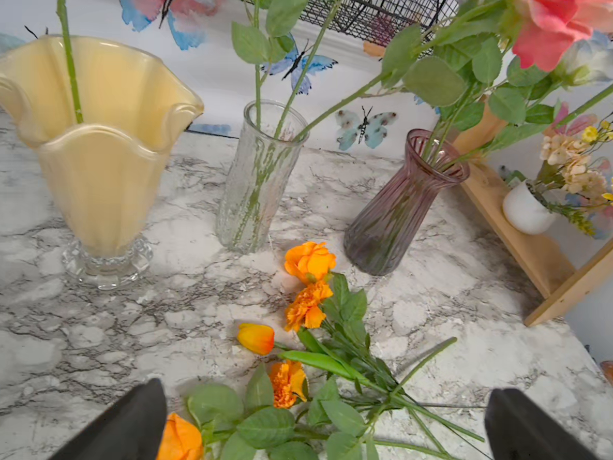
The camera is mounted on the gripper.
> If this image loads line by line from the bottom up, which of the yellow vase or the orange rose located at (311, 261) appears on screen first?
the orange rose
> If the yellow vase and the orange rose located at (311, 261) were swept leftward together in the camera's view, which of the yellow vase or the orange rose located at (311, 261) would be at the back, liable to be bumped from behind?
the orange rose
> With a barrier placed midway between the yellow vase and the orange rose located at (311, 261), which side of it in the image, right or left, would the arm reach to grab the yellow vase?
left
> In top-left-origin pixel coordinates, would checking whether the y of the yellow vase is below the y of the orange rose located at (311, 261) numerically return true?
yes
